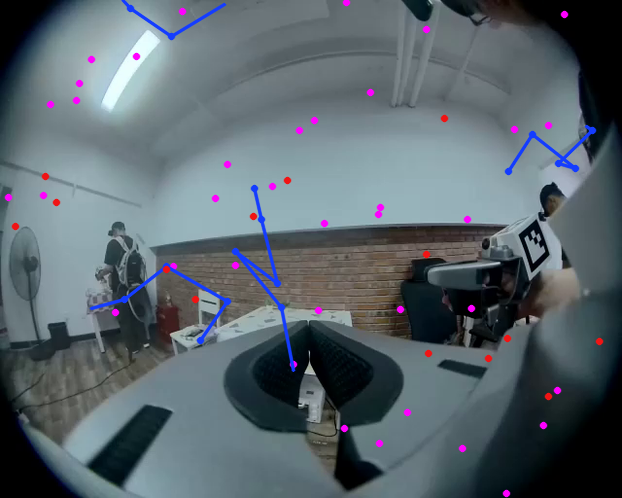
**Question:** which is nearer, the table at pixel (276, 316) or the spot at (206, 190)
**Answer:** The table at pixel (276, 316), it seems.

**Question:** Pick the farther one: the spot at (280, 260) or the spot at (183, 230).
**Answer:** the spot at (183, 230)

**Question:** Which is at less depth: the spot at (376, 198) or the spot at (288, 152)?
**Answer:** I'd say the spot at (376, 198).

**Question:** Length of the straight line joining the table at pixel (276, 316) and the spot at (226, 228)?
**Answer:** About 0.95 m.

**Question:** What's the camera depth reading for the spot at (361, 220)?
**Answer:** Roughly 1.04 m from the viewpoint.

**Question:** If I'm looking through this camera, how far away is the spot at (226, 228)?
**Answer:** Maybe 1.32 m.

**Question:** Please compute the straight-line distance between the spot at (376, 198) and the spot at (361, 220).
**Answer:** roughly 0.21 m

